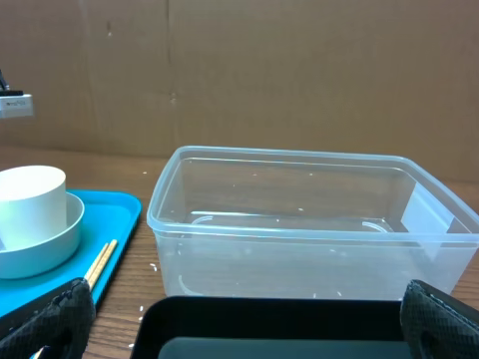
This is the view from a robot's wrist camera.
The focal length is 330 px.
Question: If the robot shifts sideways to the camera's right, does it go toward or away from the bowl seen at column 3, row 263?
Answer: away from

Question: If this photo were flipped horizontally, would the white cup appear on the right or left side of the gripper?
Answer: right

